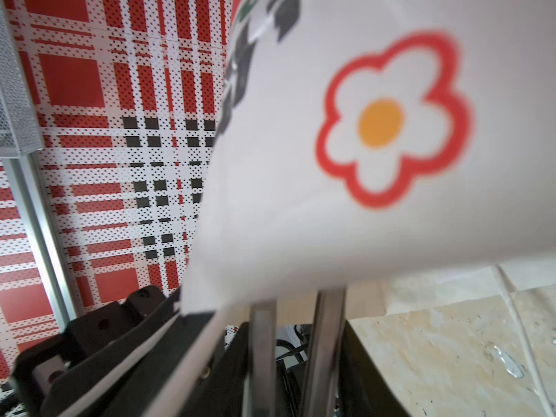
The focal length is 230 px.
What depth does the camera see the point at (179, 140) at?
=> around 18.4 inches
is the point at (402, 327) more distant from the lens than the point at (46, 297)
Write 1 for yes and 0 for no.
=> 0
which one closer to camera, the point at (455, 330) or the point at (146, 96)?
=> the point at (455, 330)
